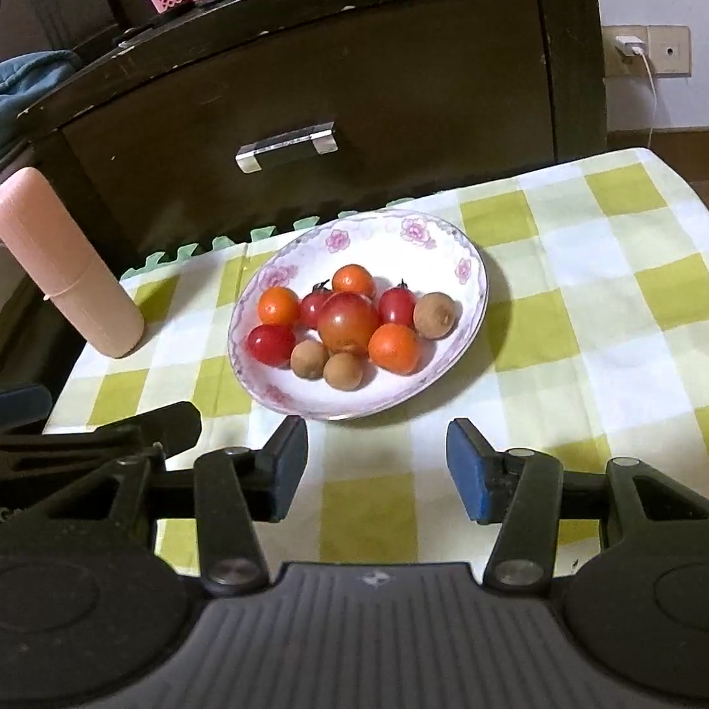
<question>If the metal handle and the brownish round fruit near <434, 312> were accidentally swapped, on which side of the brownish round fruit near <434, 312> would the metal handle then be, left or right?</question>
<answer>right</answer>
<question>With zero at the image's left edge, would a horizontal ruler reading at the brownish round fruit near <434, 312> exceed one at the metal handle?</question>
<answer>yes</answer>
